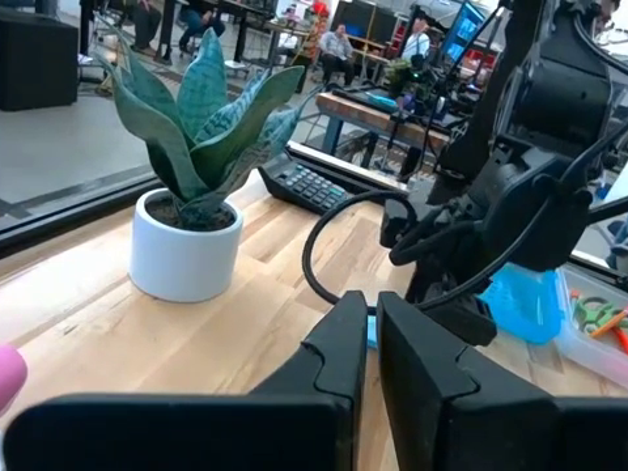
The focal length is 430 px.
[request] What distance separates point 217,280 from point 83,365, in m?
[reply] ~0.135 m
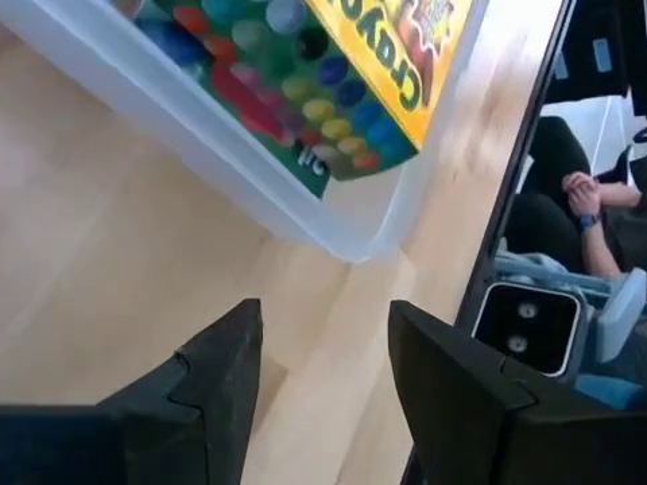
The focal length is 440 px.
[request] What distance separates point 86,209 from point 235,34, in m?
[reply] ~0.058 m
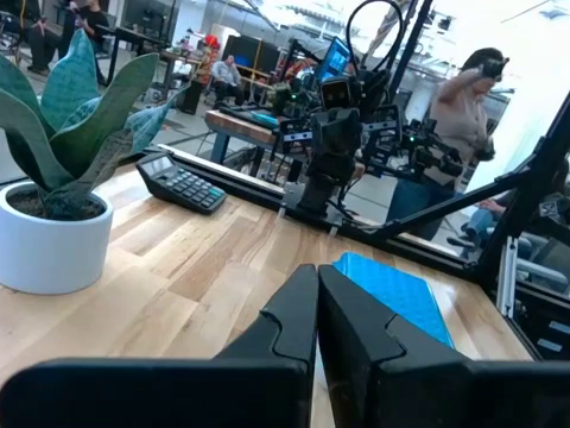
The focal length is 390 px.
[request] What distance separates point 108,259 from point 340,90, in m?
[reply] ~0.433 m
